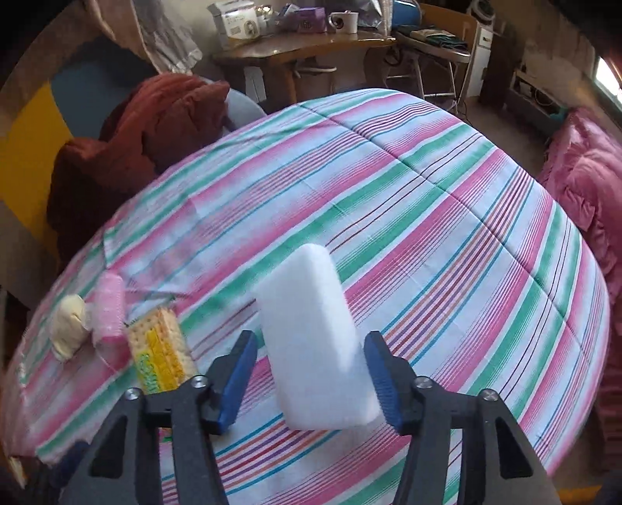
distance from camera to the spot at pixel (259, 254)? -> around 18.8 centimetres
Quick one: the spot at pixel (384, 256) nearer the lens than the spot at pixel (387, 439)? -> no
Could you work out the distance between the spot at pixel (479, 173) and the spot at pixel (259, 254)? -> around 25.4 centimetres
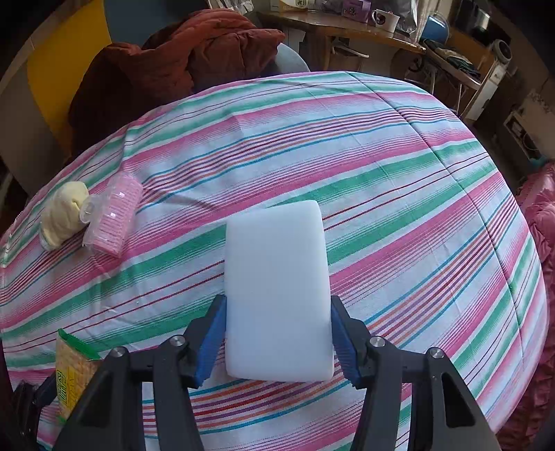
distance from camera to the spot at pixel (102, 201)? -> around 12.9 centimetres
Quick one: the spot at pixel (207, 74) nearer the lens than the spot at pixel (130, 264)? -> no
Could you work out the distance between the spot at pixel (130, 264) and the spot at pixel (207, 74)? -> around 31.6 centimetres
